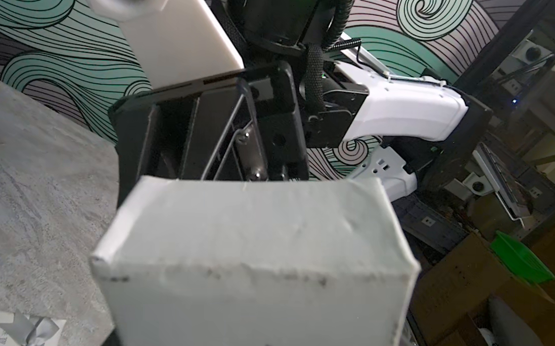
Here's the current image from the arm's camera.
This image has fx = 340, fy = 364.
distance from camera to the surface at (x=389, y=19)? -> Roughly 645 mm
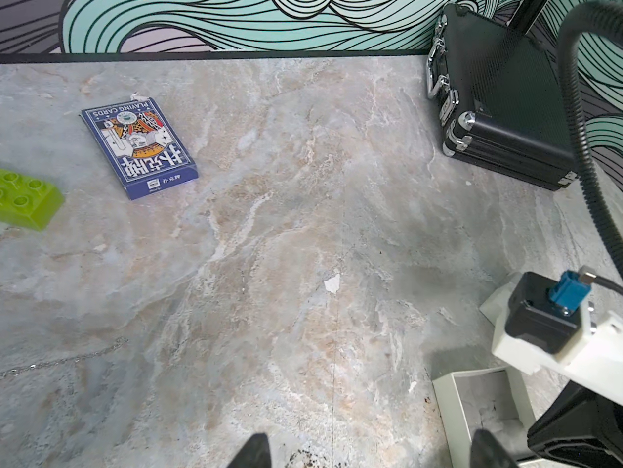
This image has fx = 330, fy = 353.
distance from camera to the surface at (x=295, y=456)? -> Roughly 240 mm
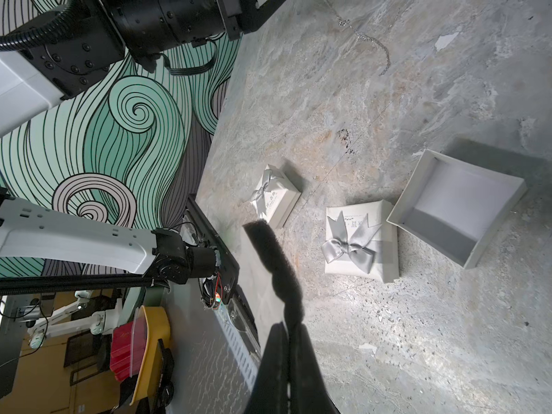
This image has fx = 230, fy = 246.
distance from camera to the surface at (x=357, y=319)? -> Roughly 264 mm
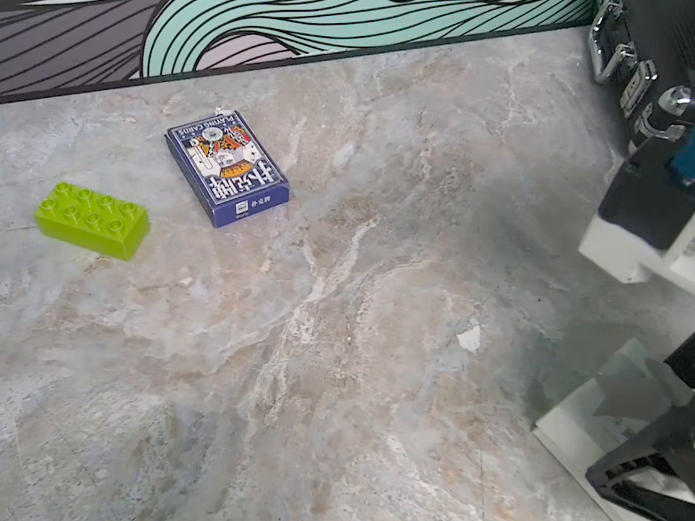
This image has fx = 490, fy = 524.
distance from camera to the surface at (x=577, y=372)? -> Roughly 317 mm
